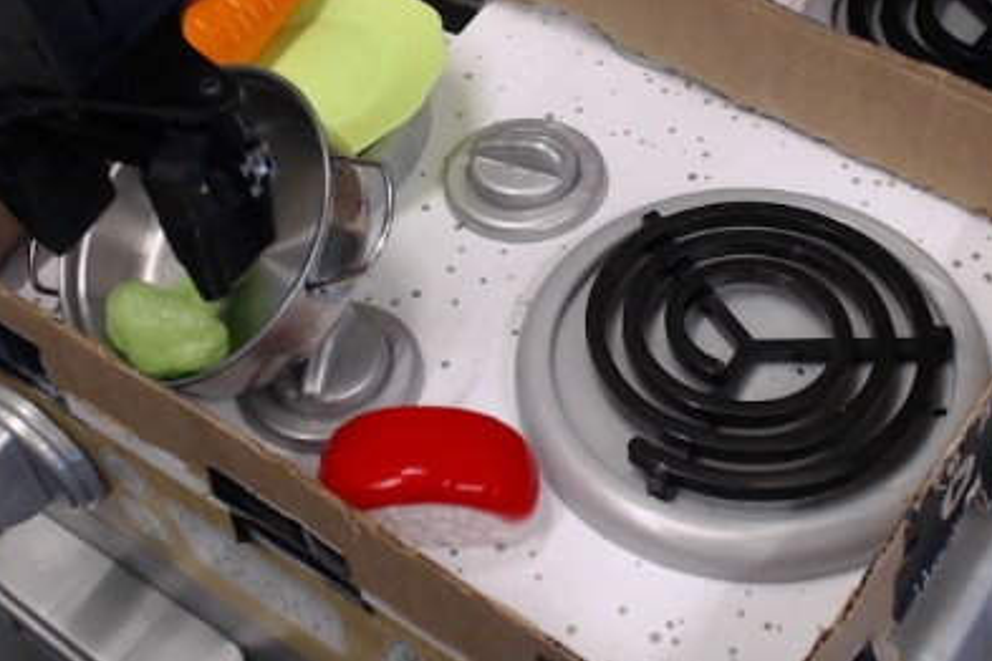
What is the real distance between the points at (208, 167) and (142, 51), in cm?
3.3
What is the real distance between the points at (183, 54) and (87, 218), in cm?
8.5
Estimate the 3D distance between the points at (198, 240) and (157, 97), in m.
0.04
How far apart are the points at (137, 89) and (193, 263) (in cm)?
5.0
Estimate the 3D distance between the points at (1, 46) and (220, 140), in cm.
5.5
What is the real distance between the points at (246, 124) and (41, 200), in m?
0.07
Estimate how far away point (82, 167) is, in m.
0.42
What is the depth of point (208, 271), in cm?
38.5
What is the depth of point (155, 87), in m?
0.36
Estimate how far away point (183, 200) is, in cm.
36.3
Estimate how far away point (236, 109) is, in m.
0.37
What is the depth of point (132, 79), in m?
0.36
